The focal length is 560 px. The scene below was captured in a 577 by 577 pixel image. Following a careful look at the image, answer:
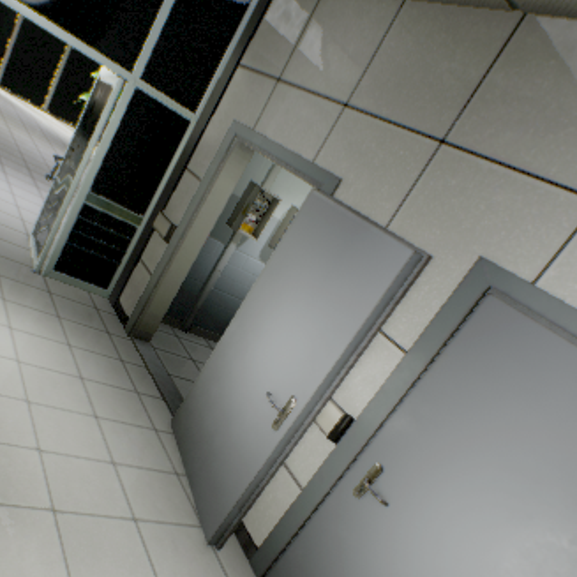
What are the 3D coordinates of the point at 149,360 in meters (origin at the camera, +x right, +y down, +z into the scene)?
(-1.31, 0.69, 5.13)

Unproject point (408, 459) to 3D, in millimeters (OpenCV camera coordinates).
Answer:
(592, 868, 2802)

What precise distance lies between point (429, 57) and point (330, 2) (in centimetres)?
136

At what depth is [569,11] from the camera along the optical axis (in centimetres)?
312

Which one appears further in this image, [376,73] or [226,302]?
[226,302]

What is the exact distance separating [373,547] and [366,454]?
0.49 metres

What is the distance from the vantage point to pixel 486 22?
3.57m

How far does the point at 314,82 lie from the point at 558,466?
3.28 m

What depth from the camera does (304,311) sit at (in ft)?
11.2

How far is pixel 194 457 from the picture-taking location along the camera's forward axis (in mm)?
3715

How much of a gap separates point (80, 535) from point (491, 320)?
2.30 m

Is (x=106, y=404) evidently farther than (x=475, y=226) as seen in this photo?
Yes

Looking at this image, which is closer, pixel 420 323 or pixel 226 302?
pixel 420 323

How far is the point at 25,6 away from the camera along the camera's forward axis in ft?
15.5

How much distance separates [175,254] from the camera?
530cm

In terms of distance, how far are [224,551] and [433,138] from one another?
2705 millimetres

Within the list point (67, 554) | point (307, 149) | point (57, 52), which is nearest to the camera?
point (67, 554)

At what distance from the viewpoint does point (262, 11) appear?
18.1 feet

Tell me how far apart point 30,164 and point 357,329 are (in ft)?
28.6

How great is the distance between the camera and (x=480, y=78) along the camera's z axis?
3.44 metres

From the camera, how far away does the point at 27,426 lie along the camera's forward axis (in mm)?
3236

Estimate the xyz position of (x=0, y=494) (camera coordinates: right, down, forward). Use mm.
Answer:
(-1471, 1047, 2594)

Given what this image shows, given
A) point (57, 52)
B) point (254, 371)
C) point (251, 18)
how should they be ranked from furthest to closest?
point (57, 52) > point (251, 18) > point (254, 371)
